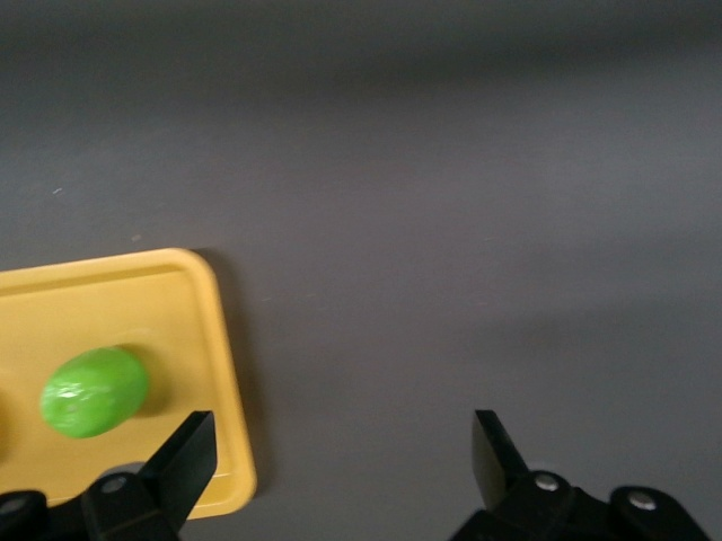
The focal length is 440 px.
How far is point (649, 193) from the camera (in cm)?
41.6
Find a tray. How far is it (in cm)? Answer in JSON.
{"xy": [214, 337], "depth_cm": 39.6}
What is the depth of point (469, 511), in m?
0.459
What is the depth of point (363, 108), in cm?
39.6
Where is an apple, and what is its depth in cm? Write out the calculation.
Pixel: (95, 391)
Opposite edges: (73, 359), (115, 427)
Size in pixels = √((115 - 73)² + (427 - 359)²) = 80 px
Physical size ≈ 6.7 cm
Distance from the camera = focal length · physical size / size in pixels = 440 · 6.7 / 80 = 36.9 cm
